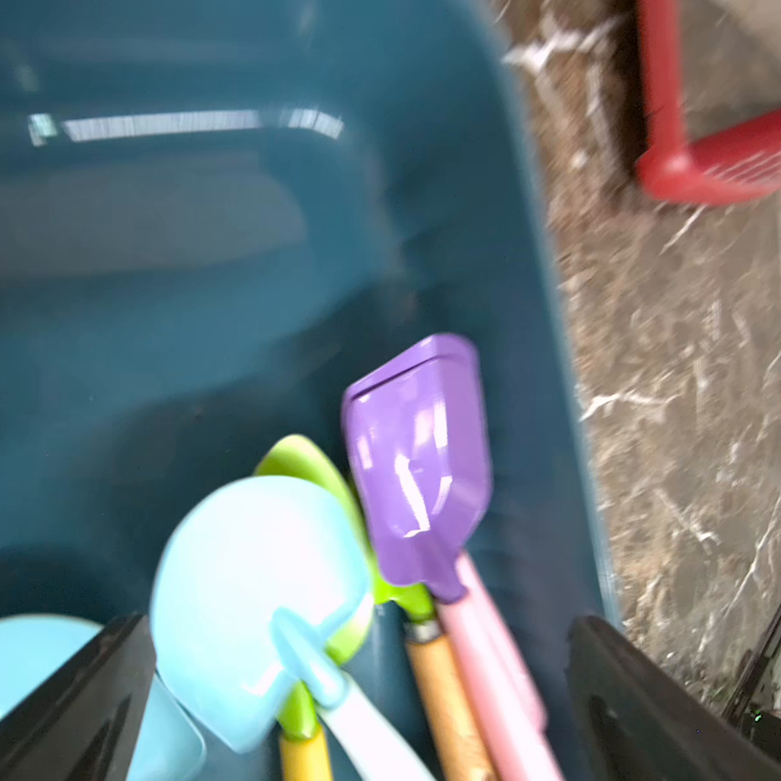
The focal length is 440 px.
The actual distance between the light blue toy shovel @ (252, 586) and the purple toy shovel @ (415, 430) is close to 84 millimetres.
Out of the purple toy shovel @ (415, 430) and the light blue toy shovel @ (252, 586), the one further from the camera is the purple toy shovel.
